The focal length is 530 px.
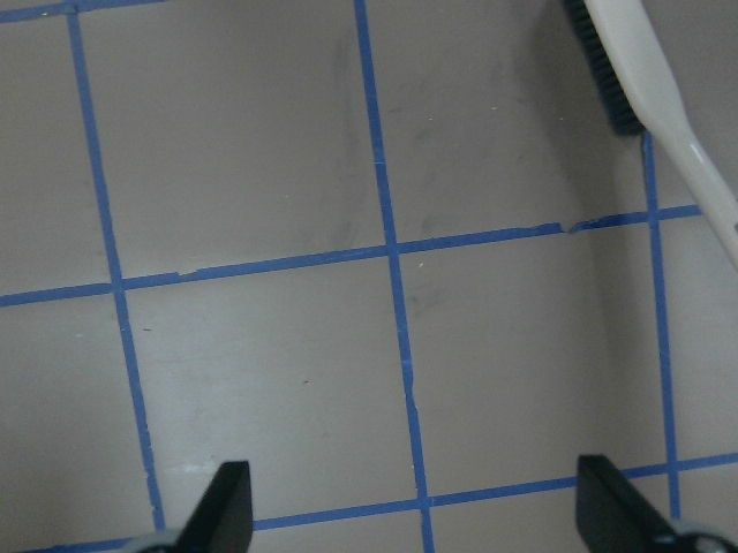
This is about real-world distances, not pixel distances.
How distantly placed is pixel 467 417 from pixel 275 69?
355 millimetres

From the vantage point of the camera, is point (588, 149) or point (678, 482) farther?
point (678, 482)

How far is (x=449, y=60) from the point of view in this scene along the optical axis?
1.515ft

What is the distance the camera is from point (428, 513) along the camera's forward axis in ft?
1.64

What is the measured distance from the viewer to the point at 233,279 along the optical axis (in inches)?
18.62

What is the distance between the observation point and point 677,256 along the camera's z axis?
48.6cm

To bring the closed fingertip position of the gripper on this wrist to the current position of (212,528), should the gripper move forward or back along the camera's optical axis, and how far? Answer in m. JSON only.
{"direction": "back", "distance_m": 0.048}

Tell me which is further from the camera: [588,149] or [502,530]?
[502,530]

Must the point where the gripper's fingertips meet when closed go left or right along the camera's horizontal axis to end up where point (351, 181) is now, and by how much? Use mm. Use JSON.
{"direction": "left", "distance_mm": 33}

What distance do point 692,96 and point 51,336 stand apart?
0.61m

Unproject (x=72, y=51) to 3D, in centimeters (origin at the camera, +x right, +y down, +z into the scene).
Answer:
(-25.7, -18.8, 44.8)

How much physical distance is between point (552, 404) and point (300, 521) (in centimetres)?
25.9

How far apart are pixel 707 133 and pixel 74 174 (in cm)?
55.9

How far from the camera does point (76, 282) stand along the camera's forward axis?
1.535 feet

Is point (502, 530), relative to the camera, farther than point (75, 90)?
Yes

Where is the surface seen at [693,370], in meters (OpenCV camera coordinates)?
(0.297, 0.091, 0.497)

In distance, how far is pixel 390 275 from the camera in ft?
1.57

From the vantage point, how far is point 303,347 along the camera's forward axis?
0.48 metres

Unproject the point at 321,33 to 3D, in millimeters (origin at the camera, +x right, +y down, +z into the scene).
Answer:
(-47, -205, 456)

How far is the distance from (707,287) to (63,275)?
58.0 centimetres

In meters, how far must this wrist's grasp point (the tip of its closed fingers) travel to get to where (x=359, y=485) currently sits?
0.36

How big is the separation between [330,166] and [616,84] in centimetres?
26.2

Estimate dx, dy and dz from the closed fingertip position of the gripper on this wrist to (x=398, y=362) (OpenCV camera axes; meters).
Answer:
(0.010, 0.022, 0.327)

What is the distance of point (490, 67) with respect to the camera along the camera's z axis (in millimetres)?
464

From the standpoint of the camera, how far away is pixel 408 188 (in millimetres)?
471
